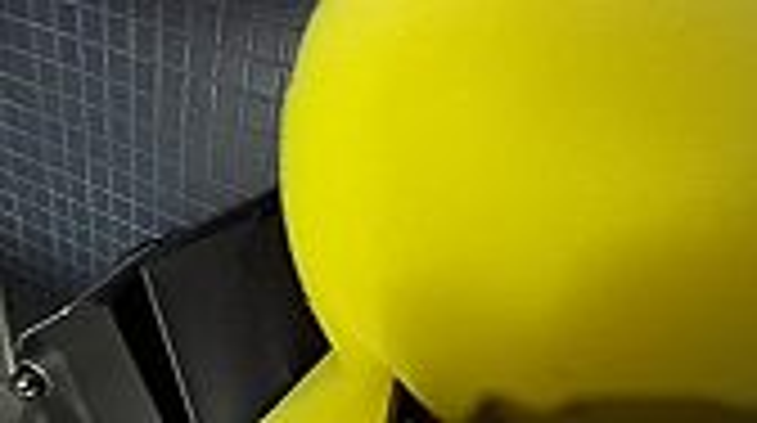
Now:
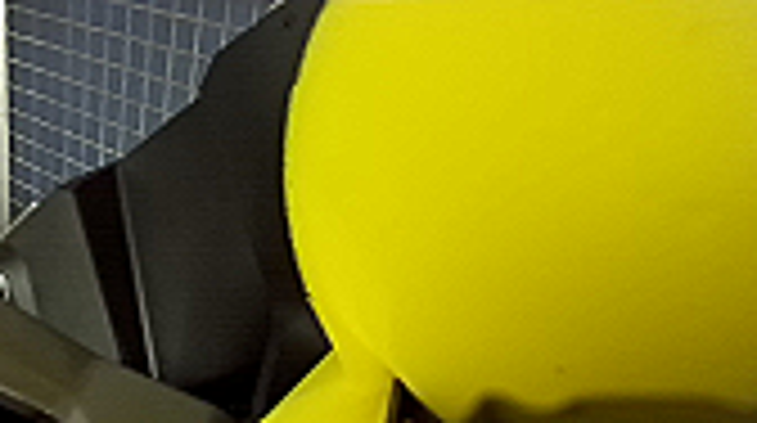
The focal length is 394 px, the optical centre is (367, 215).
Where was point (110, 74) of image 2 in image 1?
[88, 117]
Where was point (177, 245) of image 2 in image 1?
[213, 354]
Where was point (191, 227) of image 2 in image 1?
[226, 343]
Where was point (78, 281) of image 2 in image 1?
[124, 383]
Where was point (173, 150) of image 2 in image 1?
[199, 272]
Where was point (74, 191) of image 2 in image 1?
[108, 308]
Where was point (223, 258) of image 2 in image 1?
[259, 374]
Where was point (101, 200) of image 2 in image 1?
[132, 309]
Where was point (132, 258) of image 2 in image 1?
[168, 356]
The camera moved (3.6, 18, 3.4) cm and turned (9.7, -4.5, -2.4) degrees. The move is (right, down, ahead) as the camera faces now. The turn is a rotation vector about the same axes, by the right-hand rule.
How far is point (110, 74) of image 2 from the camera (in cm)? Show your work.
Same point in image 1: (88, 117)
Lens distortion: small
Corrected for the turn = (88, 117) rotated by (-9.7, 4.5, 2.4) degrees = (142, 179)
Disparity in y = 179 − 74 = 105 px
Pixels from centre = 179 − 215 = -36 px
Depth = (focal length × move down − pixels from centre × move ahead) ÷ disparity = (394 × 18 − (-36) × 3.4) ÷ 105 = (7092 − (-122.4)) ÷ 105 = 7214.4 ÷ 105 = 68.7 cm
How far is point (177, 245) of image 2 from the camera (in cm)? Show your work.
Same point in image 1: (213, 354)
Lens distortion: small
Corrected for the turn = (213, 354) rotated by (-9.7, 4.5, 2.4) degrees = (230, 423)
Disparity in y = 423 − 245 = 178 px
Pixels from centre = 423 − 215 = 208 px
Depth = (focal length × move down − pixels from centre × move ahead) ÷ disparity = (394 × 18 − 208 × 3.4) ÷ 178 = (7092 − 707.2) ÷ 178 = 6384.8 ÷ 178 = 35.9 cm
